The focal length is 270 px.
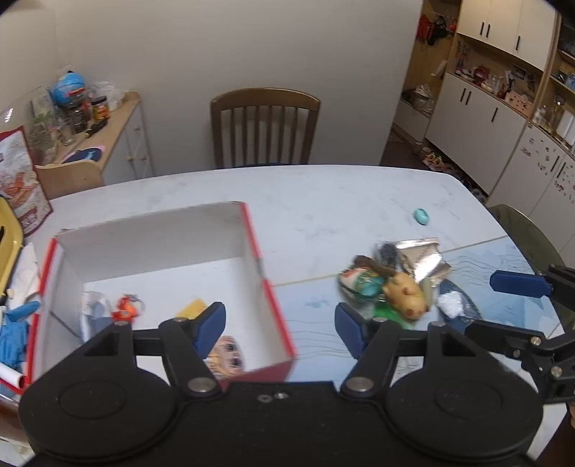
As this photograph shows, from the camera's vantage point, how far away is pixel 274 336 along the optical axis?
10.42 inches

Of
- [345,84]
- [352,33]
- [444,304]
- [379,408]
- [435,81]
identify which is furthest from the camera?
[435,81]

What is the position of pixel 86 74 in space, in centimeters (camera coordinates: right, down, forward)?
(-78.6, -68.5, 69.1)

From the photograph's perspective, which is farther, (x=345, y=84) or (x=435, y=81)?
(x=435, y=81)

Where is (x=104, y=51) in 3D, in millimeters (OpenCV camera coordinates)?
(-688, -752, 656)

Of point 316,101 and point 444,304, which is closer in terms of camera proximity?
point 444,304

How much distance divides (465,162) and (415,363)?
7.896 ft

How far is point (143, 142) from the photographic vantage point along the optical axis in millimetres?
951

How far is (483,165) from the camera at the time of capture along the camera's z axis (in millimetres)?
1762

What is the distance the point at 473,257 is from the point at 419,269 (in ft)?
0.628

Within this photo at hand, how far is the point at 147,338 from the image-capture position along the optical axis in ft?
0.281

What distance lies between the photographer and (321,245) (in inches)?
17.61

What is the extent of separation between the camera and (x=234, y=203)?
13.11 inches

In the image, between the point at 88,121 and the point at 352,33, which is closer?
the point at 88,121

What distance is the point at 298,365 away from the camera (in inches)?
12.17

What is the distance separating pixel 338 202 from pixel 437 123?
2.449 metres

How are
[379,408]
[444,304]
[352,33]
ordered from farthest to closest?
[352,33] → [444,304] → [379,408]

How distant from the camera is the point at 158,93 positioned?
89.3cm

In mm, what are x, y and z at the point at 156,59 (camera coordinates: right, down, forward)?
(-493, -727, 779)

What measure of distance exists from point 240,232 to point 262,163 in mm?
897

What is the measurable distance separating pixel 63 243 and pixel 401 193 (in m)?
0.670

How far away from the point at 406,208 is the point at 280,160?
0.764m

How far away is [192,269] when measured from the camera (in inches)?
15.16
